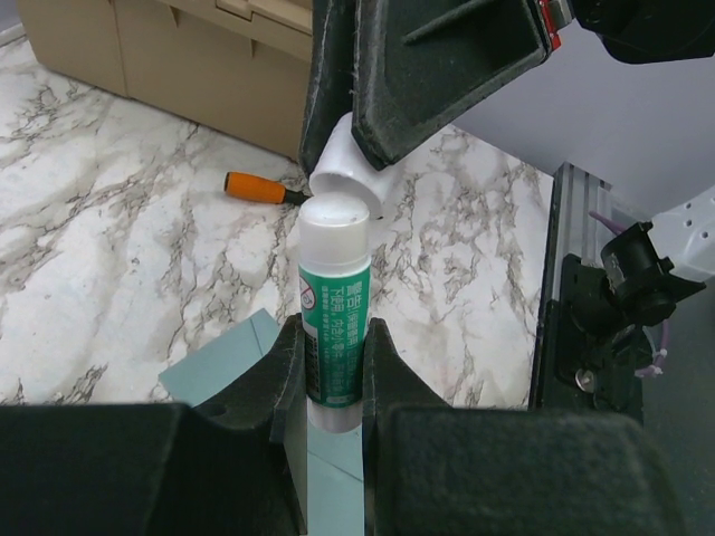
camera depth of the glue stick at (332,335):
12.0 centimetres
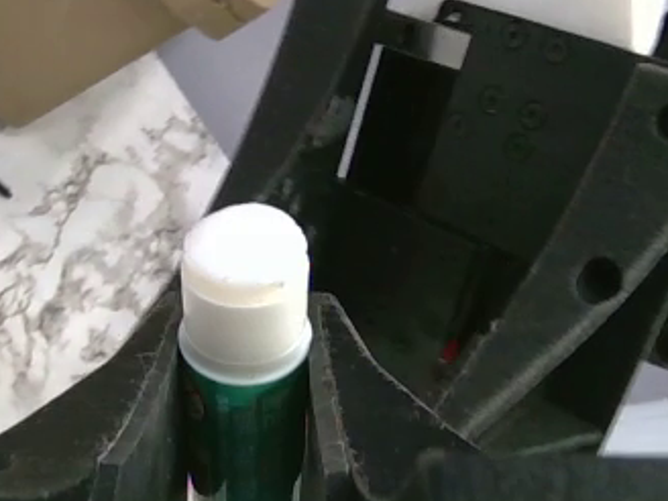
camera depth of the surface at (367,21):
17.9 centimetres
